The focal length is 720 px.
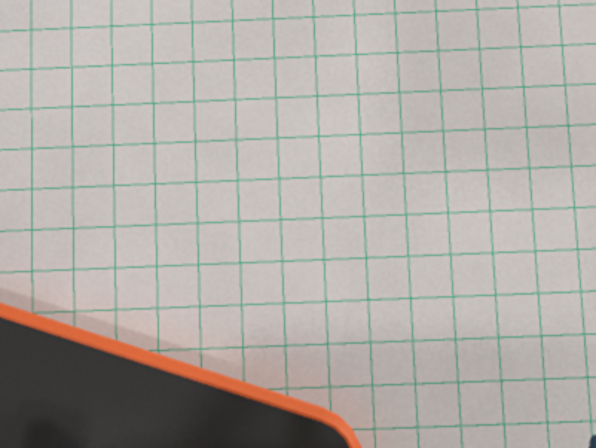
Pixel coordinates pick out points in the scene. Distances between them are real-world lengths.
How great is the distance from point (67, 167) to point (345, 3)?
64 millimetres

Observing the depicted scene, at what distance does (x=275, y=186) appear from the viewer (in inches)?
5.58

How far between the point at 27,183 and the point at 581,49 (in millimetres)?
112

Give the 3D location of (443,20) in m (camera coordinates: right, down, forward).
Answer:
(0.029, -0.040, 0.147)

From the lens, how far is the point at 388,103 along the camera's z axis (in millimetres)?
144

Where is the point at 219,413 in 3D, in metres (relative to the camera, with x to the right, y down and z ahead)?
(-0.014, 0.034, 0.127)

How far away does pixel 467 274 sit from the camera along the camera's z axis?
0.456 feet

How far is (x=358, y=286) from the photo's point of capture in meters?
0.139

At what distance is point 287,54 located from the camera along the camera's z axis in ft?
0.479

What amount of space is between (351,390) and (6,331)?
0.211 feet

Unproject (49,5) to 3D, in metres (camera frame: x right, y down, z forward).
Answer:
(-0.050, -0.044, 0.148)

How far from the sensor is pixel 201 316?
5.43 inches

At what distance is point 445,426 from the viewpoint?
0.134 metres

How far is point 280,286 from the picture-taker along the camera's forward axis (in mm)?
139

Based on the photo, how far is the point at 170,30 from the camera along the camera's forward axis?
0.147 meters
